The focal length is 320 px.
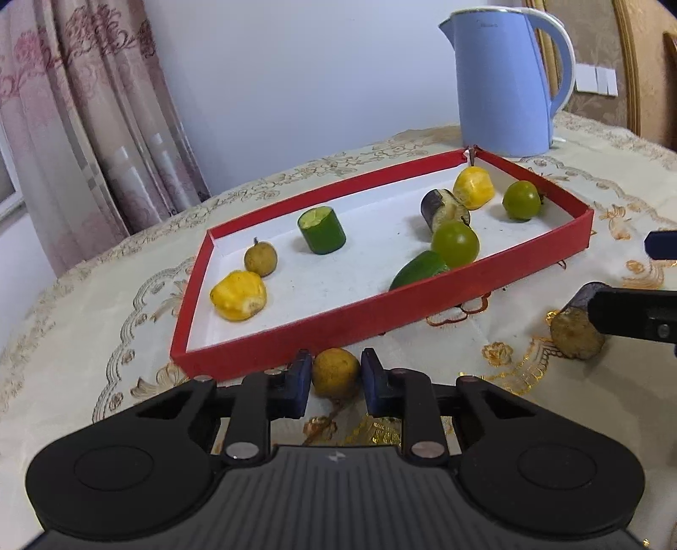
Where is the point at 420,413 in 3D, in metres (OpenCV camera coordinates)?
(0.022, 0.034, 0.075)

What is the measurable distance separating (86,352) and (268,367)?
0.245 metres

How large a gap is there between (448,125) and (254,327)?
585 mm

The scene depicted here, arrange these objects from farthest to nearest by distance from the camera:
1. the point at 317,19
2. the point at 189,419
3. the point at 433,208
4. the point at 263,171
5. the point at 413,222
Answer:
the point at 263,171
the point at 317,19
the point at 413,222
the point at 433,208
the point at 189,419

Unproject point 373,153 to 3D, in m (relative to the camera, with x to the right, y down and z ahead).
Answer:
(0.063, -0.217, 0.507)

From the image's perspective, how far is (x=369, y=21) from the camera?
787mm

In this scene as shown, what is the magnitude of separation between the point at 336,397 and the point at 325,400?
26mm

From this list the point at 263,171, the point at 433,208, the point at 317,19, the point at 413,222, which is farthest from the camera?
the point at 263,171

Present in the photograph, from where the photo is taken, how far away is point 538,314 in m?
0.172

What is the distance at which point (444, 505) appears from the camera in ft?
0.142

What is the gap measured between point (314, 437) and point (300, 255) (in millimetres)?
175

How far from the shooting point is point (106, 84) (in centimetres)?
57.5

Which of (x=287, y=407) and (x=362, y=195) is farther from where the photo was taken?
(x=362, y=195)

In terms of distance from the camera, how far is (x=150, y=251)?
0.419 m

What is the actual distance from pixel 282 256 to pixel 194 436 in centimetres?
23.5

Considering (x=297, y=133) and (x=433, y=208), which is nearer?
(x=433, y=208)

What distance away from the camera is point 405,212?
30.8 centimetres

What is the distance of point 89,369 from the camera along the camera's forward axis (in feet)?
0.773

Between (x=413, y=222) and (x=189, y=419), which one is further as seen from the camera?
(x=413, y=222)

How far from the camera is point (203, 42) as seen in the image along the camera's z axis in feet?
2.808

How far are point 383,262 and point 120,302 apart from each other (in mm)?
315

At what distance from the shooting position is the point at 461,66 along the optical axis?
14.41 inches

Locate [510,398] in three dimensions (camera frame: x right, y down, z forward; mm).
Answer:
(50, 34, 78)
